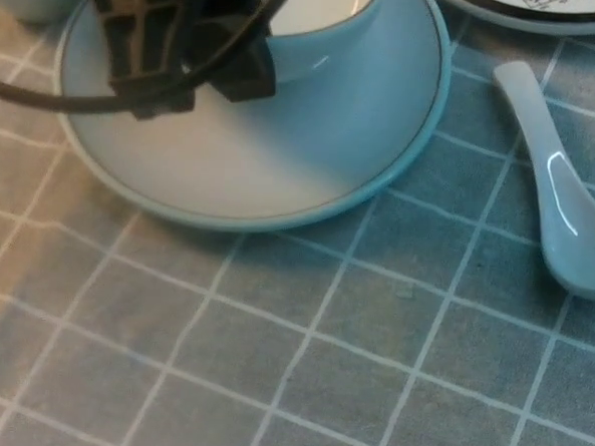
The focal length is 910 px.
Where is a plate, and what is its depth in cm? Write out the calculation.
Location: (258, 164)
Edges: (128, 198), (449, 50)
Span in pixels = √((449 − 128)² + (198 − 50)²) = 353 px
True span ≈ 16.3 cm
Depth = focal length × true span / span in pixels = 910 × 16.3 / 353 = 42.0 cm
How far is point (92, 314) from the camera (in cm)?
39.1
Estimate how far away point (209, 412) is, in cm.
37.3
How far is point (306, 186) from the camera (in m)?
0.404
